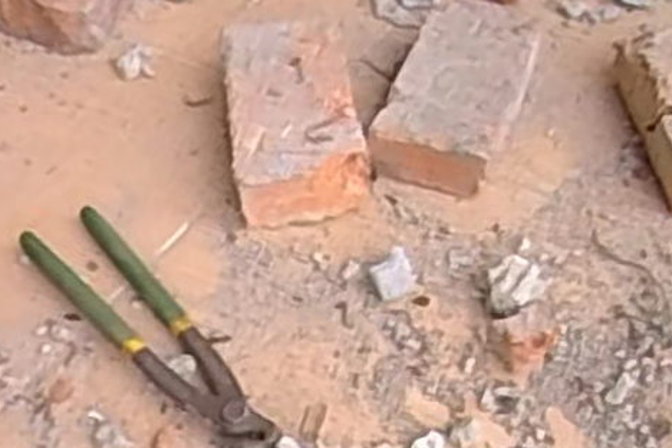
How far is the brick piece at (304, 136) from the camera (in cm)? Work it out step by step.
Edge pixels: (295, 20), (295, 223)
True size ~ 13.8 cm
Size in pixels = 223 - 20 = 203 px
Focal length ~ 1060 px
Depth = focal length * true size / size in pixels = 1060 * 13.8 / 203 = 72.1 cm
